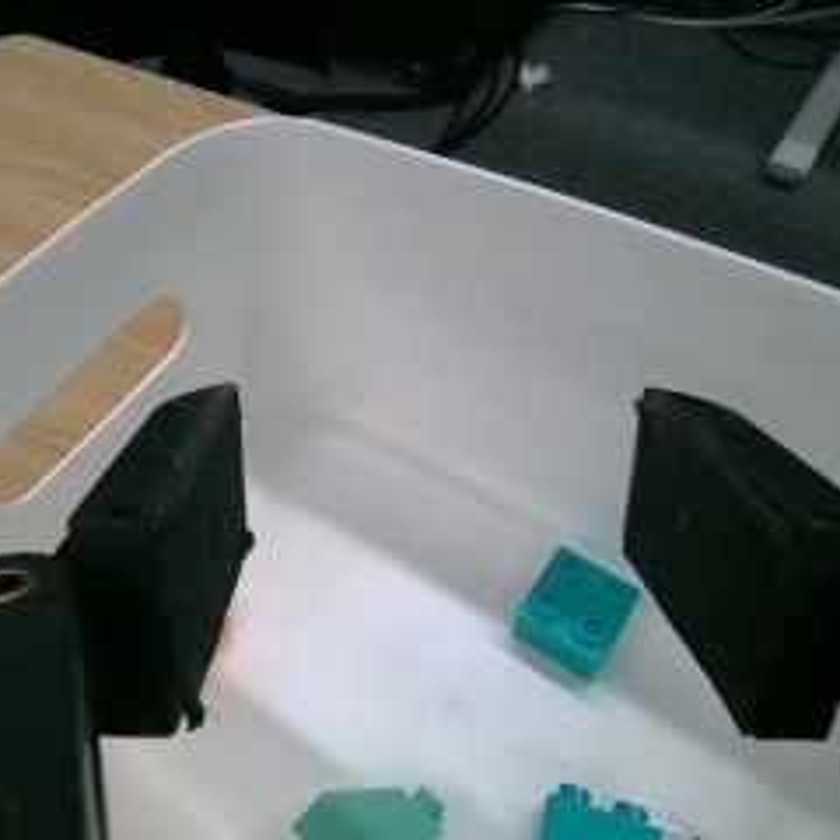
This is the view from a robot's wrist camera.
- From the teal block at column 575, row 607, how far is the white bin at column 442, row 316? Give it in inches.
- approx 4.2 in
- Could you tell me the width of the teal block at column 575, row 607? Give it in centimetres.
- Probably around 3.0 cm.
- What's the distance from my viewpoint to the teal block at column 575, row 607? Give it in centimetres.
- Somewhere near 25.5 cm.
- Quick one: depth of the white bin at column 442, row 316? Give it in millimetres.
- Maybe 245 mm.
